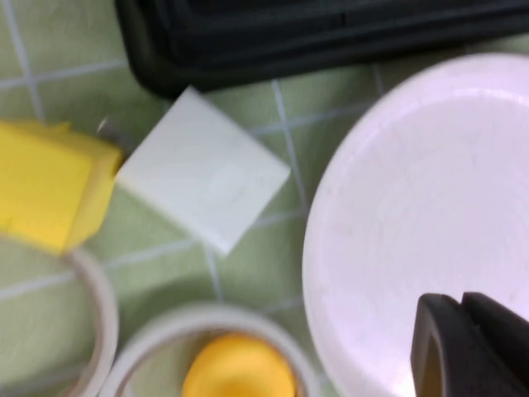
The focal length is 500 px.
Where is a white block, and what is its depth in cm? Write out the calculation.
Pixel: (202, 177)
Endpoints: (150, 132), (256, 218)
Span in the image = √((256 - 150)² + (218 - 132)²) = 136 px
Actual span ≈ 5.9 cm
Depth = focal length × actual span / span in the image = 500 × 5.9 / 136 = 21.7 cm
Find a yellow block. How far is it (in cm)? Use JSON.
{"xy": [50, 186], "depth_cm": 18.1}
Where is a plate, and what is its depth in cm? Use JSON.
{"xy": [413, 208], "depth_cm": 25.6}
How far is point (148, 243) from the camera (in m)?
0.232
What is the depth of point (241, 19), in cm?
22.9
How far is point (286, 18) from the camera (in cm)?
23.3
